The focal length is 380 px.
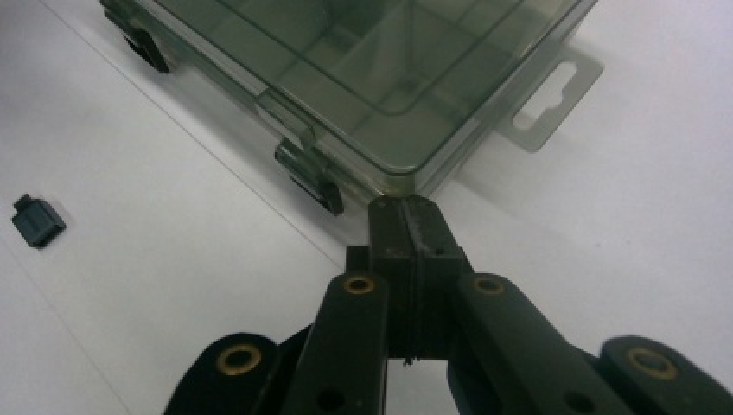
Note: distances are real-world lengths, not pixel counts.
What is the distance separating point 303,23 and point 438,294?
0.161m

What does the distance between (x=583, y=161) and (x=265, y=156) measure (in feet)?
0.442

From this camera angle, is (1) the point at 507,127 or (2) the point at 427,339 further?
(1) the point at 507,127

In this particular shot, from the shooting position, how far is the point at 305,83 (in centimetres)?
17.6

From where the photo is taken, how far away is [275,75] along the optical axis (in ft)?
0.582

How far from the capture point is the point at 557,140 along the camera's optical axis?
15.6 centimetres

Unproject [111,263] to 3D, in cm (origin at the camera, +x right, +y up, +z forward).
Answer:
(-11.0, -2.5, 16.1)

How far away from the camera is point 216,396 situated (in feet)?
0.161

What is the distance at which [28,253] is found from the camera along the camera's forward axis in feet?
0.550

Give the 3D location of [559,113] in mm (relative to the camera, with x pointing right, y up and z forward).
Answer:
(62, 30, 120)

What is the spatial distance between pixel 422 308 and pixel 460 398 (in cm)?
1.8

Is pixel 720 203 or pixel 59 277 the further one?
pixel 59 277

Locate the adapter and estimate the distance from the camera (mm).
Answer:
(38, 223), 163 mm

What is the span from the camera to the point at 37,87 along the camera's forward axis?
0.199 metres

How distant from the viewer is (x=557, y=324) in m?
0.134

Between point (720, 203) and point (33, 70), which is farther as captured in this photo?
point (33, 70)

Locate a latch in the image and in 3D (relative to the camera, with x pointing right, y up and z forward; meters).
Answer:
(313, 178), at (-0.018, 0.009, 0.127)

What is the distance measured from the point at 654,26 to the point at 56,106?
0.963 ft

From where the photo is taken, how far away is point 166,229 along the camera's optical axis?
0.164 meters
